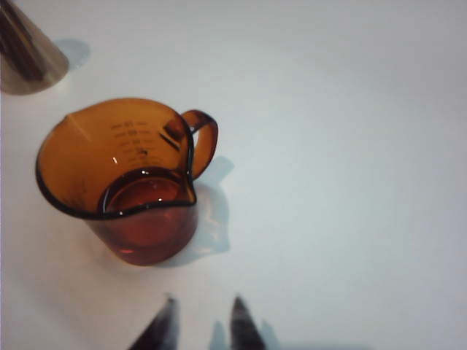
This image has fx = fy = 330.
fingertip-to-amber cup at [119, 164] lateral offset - Left by 51 mm.
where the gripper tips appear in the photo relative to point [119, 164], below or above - Below.
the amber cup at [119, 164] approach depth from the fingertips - 80 mm.
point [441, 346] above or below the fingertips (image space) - Below.
